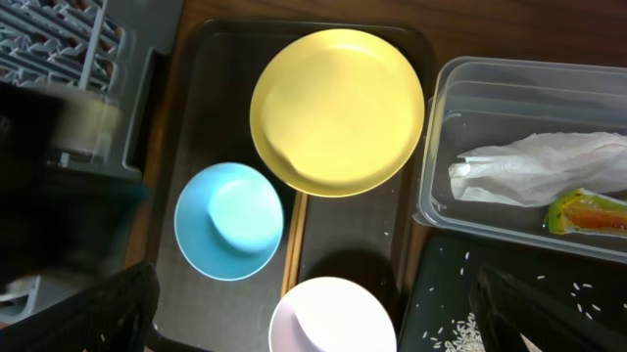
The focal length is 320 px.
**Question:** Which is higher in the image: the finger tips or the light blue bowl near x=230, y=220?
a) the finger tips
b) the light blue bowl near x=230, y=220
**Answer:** b

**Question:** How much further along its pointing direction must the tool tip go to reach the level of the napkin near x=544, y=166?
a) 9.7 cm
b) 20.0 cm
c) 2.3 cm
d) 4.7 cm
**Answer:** b

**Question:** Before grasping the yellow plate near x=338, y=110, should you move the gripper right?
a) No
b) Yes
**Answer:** b

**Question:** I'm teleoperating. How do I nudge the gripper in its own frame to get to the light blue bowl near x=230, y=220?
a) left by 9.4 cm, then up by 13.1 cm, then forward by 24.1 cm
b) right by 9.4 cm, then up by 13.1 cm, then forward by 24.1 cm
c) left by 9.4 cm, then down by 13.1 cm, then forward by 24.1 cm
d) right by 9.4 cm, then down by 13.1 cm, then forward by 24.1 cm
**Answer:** c

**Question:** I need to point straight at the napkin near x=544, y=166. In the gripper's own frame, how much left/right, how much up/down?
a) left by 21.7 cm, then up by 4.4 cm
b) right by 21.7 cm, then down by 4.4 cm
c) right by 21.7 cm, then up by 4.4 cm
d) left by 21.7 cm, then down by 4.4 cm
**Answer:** b

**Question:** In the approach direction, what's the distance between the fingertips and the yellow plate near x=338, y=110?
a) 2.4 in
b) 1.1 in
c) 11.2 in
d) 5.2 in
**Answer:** c

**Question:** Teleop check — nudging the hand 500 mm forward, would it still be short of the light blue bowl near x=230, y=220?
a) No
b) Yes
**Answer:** a

